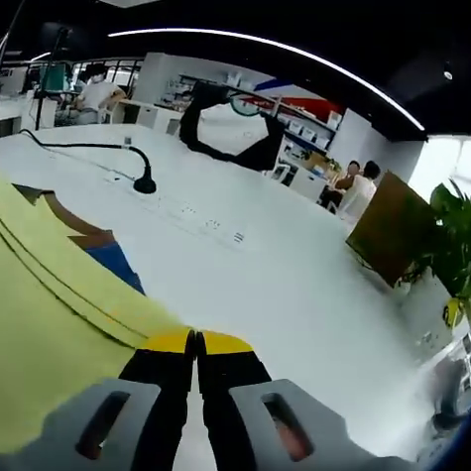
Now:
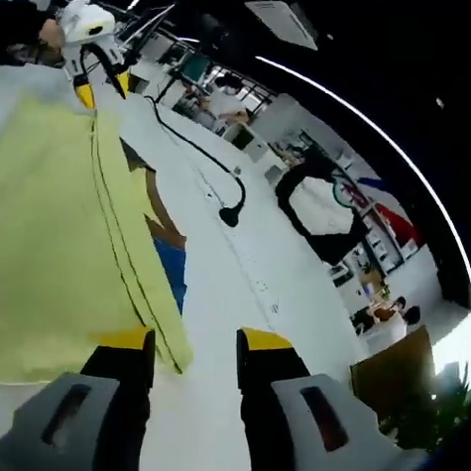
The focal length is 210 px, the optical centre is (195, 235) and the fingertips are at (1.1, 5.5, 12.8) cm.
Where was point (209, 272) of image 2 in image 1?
[153, 246]
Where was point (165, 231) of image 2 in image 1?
[89, 238]
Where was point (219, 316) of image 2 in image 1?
[185, 277]
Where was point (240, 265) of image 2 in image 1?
[180, 221]
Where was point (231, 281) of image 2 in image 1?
[179, 240]
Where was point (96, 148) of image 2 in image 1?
out of view
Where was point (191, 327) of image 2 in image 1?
[165, 298]
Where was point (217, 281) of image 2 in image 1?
[165, 249]
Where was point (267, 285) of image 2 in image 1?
[218, 221]
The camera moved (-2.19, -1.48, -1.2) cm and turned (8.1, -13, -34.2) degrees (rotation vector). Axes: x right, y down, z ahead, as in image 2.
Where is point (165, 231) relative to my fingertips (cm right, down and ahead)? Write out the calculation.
Match in image 1: (89, 238)
Lens distortion: too large to triangulate
Depth ≈ 22.9 cm
Right of the camera = (x - centre x) × depth / focal length = (165 - 195) × 22.9 / 210 = -3.3 cm
Down from the camera = (y - centre y) × depth / focal length = (231 - 235) × 22.9 / 210 = -0.4 cm
Offset = (right, down, depth) - fingertips = (-3.3, -0.4, 22.9) - (1.1, 5.5, 12.8) = (-4.4, -5.9, 10.1) cm
Is that point where the fingertips would close? no
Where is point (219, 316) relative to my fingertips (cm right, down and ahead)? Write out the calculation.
Match in image 1: (185, 277)
Lens distortion: too large to triangulate
Depth ≈ 21.0 cm
Right of the camera ≈ 2.5 cm
Down from the camera ≈ 8.7 cm
Offset = (right, down, depth) - fingertips = (2.5, 8.7, 21.0) - (1.1, 5.5, 12.8) = (1.4, 3.2, 8.2) cm
Is that point where the fingertips would close? no
